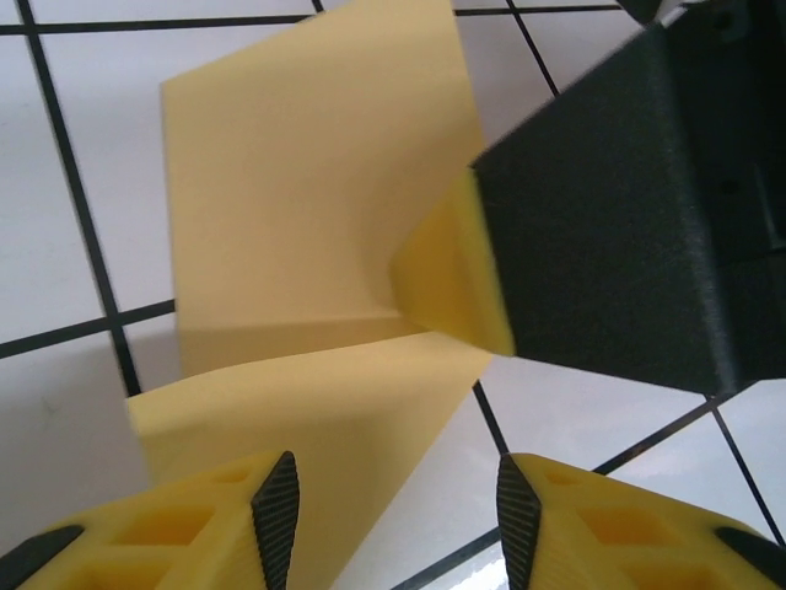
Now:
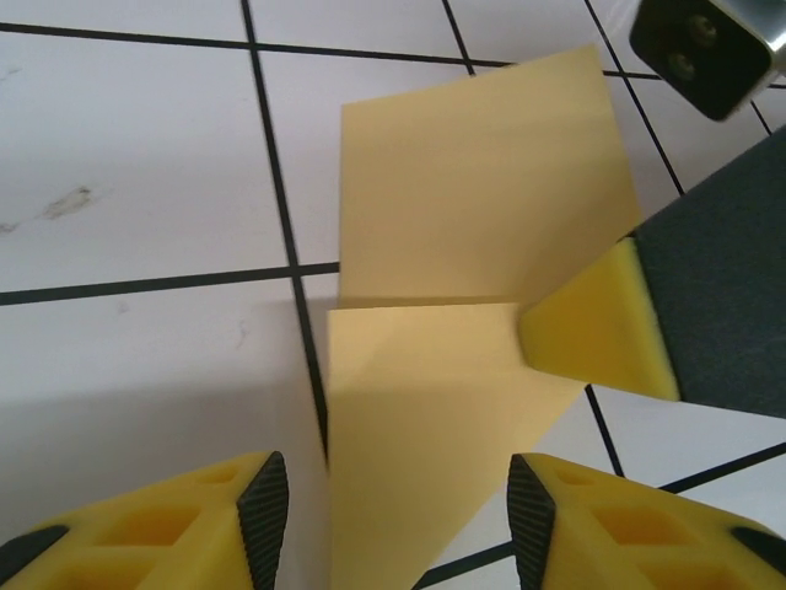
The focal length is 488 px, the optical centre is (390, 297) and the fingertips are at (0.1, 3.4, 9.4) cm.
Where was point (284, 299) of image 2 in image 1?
[102, 356]
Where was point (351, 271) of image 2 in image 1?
[190, 298]
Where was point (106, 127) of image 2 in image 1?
out of view
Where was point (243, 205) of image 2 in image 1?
[37, 248]
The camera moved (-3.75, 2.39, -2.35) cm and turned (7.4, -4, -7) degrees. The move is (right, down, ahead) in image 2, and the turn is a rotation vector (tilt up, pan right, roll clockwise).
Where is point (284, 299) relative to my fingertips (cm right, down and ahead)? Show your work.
Match in image 1: (102, 356)
Lens distortion: small
Without the rotation = (102, 356) rotated by (-7.4, 4, 7) degrees = (133, 384)
Shift in x = 133 - 284 = -151 px
Pixels from centre = 133 - 390 = -257 px
Depth = (focal length · move right - pixels from centre · move ahead) / shift = (488 · (-3.75) - (-257) · (-2.35)) / (-151) = (-1830 - 603.95) / (-151) = -2433.95 / (-151) = 16.1 cm
Right of the camera = (x - centre x) · depth / focal length = (284 - 390) · 16.1 / 488 = -3.5 cm
Down from the camera = (y - centre y) · depth / focal length = (299 - 297) · 16.1 / 488 = 0.1 cm
Offset = (right, down, depth) - fingertips = (-3.5, 0.1, 16.1) - (0.1, 3.4, 9.4) = (-3.6, -3.3, 6.7) cm
Between the fingers? no
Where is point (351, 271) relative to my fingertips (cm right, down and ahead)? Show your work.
Match in image 1: (190, 298)
Lens distortion: small
Without the rotation = (190, 298) rotated by (-7.4, 4, 7) degrees = (225, 338)
Shift in x = 225 - 351 = -126 px
Pixels from centre = 225 - 390 = -165 px
Depth = (focal length · move right - pixels from centre · move ahead) / shift = (488 · (-3.75) - (-165) · (-2.35)) / (-126) = (-1830 - 387.75) / (-126) = -2217.75 / (-126) = 17.6 cm
Right of the camera = (x - centre x) · depth / focal length = (351 - 390) · 17.6 / 488 = -1.4 cm
Down from the camera = (y - centre y) · depth / focal length = (271 - 297) · 17.6 / 488 = -0.9 cm
Offset = (right, down, depth) - fingertips = (-1.4, -0.9, 17.6) - (0.1, 3.4, 9.4) = (-1.5, -4.3, 8.2) cm
Between the fingers? no
